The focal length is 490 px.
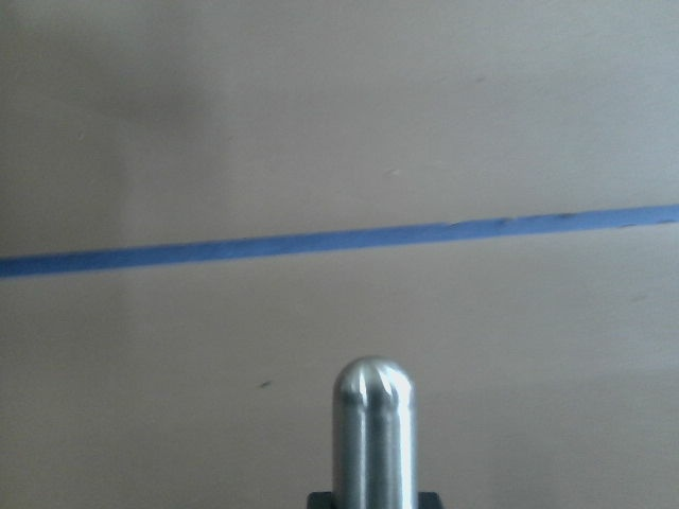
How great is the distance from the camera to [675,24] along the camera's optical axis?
0.922ft

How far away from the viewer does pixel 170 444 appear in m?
0.235

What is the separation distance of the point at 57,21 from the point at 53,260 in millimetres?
125

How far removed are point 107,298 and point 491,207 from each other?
200 millimetres

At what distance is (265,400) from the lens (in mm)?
241

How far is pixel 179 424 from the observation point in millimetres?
236

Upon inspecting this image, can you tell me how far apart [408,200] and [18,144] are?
20.0cm

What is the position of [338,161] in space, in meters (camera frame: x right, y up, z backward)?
(-0.001, 0.050, -0.258)

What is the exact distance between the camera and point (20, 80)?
251 mm

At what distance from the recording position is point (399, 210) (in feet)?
0.844

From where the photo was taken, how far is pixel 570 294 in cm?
25.8

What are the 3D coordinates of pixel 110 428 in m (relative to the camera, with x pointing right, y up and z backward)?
(-0.109, -0.081, -0.233)

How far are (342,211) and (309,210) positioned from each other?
17 millimetres

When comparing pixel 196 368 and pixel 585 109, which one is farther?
pixel 585 109

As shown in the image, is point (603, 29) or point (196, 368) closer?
point (196, 368)

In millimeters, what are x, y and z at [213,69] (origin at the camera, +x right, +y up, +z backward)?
(-66, 99, -259)

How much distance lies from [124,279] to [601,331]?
244mm

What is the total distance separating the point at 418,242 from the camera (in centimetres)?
25.6

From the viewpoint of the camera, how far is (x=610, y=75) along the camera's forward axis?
0.900 feet

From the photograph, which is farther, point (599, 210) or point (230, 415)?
point (599, 210)

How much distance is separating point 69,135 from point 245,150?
8.9cm
